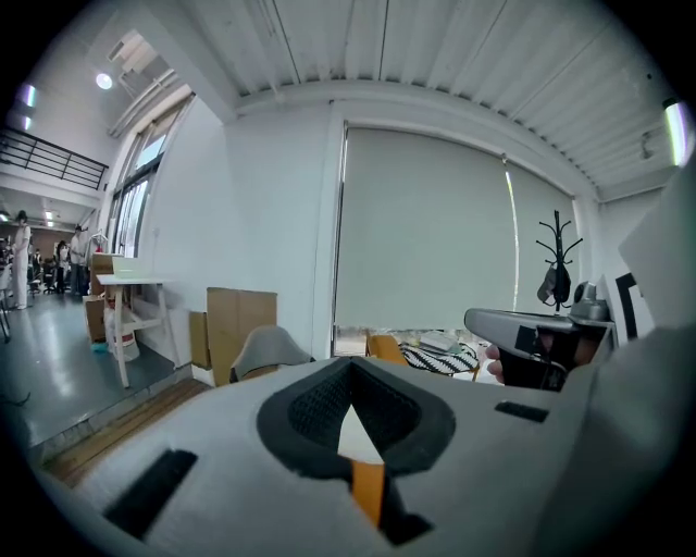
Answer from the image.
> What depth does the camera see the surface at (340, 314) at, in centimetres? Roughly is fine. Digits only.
128
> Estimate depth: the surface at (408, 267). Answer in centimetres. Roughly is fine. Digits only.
125
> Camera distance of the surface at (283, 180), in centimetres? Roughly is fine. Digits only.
108
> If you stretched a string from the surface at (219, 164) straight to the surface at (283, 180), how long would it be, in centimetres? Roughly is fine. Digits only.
77
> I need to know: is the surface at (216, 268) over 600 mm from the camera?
yes
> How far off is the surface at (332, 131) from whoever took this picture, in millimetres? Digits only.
1037
